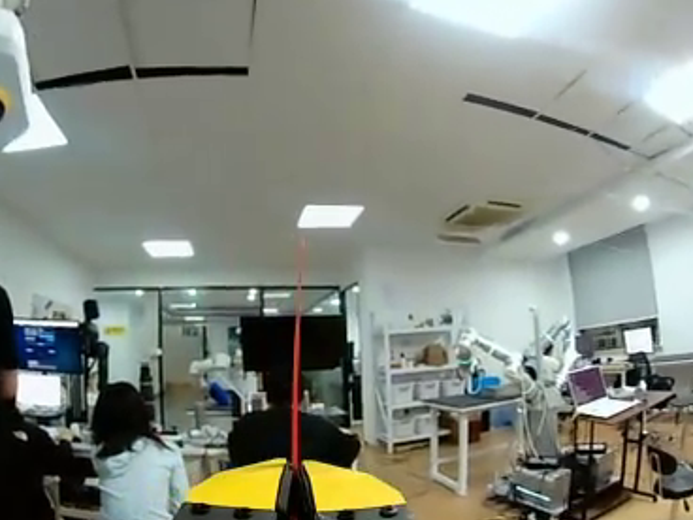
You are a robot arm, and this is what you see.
From this vantage point, how far off is point (31,32)?
[A] 117cm [B] 61cm
A
Work out how far point (31,32) is from point (599,353).
[A] 1317cm [B] 679cm [C] 350cm [D] 180cm
B
Between point (89,513) and point (59,274), how much farther out is the latter?
[A] 46cm [B] 222cm [C] 78cm [D] 131cm
B
Guess how far point (48,230) is from the lens.
[A] 344cm [B] 161cm
A
which of point (57,176) and point (432,221) does the camera see from farther away
[A] point (432,221) [B] point (57,176)
A
Camera distance of point (599,353)?
[A] 130cm [B] 252cm [C] 488cm
C
